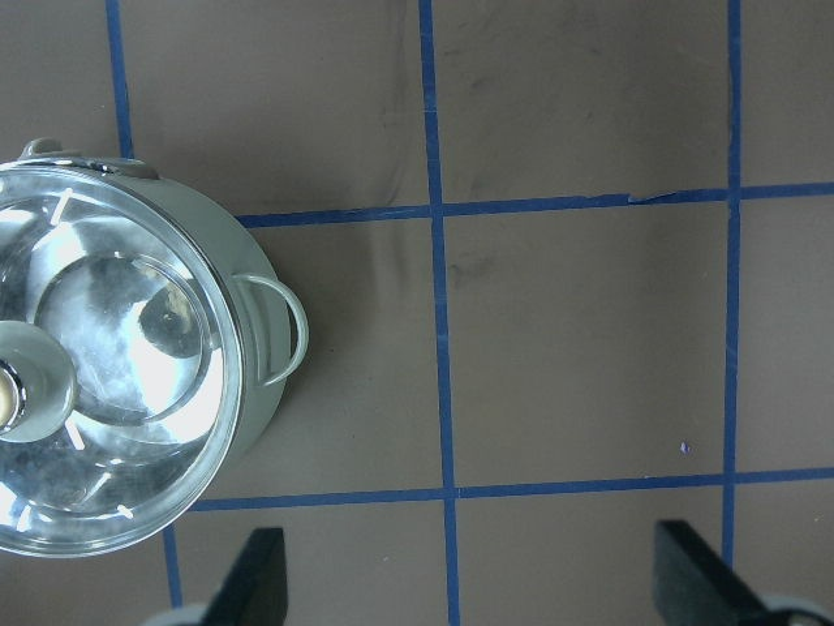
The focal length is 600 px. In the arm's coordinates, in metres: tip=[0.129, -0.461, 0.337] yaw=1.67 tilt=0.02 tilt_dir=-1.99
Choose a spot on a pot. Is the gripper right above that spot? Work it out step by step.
Pot: at (146, 309)
Spot straight below the gripper: (443, 349)
Error right in the picture ≈ -0.221 m
Error up in the picture ≈ 0.040 m
Picture right, in the arm's axes = (cos(yaw), sin(yaw)) = (cos(1.67), sin(1.67)) = (-0.099, 0.995)
Picture up, in the arm's axes = (-sin(yaw), cos(yaw)) = (-0.995, -0.099)
Move = error right · picture right + error up · picture up = -0.221 · (-0.099, 0.995) + 0.040 · (-0.995, -0.099) = (-0.018, -0.224) m
New position = tip + move = (0.129, -0.461) + (-0.018, -0.224) = (0.111, -0.685) m
Length of the move = √((-0.018)² + (-0.224)²) = 0.225 m
Lined up (within 0.02 m)? 0.225 ≥ 0.02, so no
